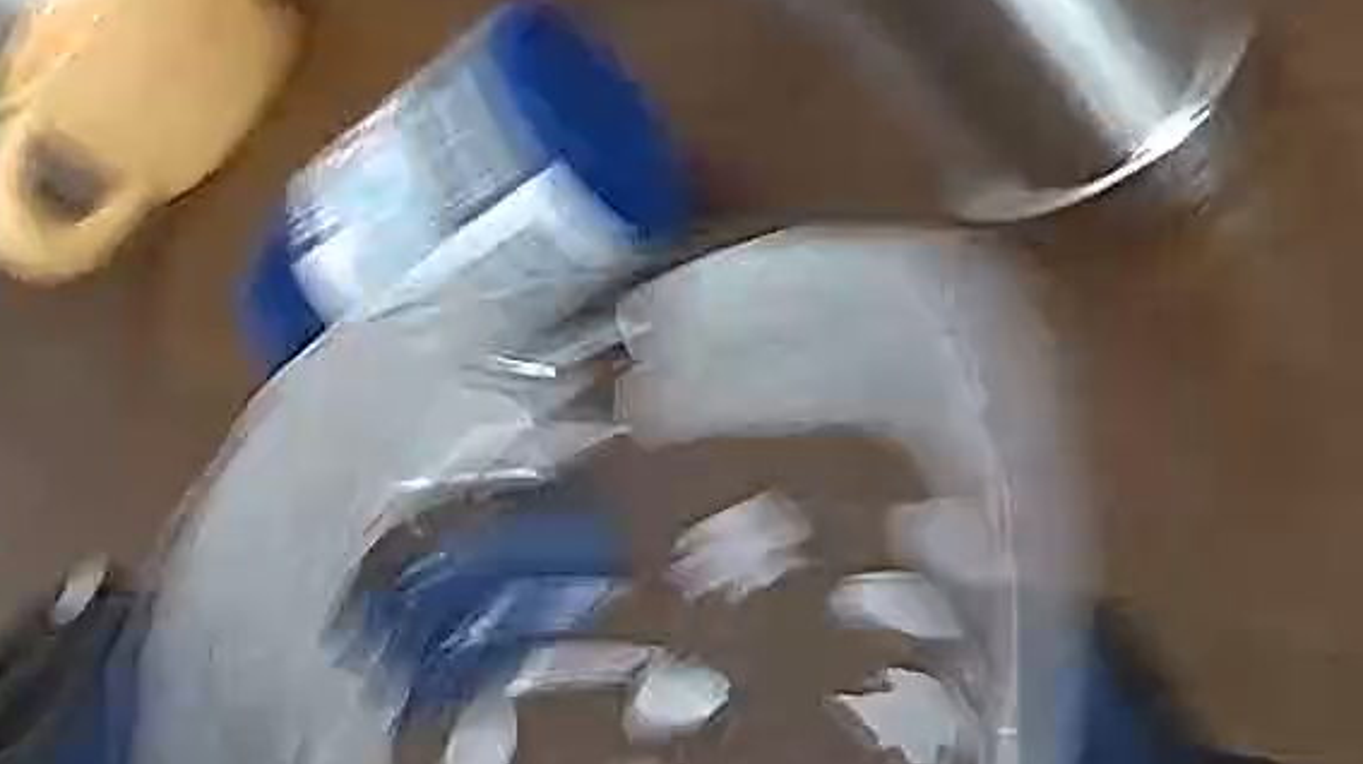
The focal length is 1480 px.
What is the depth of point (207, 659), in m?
0.107
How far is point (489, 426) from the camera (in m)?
0.117
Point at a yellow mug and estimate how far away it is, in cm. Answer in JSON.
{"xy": [131, 82], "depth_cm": 51.0}
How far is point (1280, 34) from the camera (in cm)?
24.4
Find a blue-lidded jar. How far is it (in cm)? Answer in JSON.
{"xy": [518, 169], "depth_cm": 29.3}
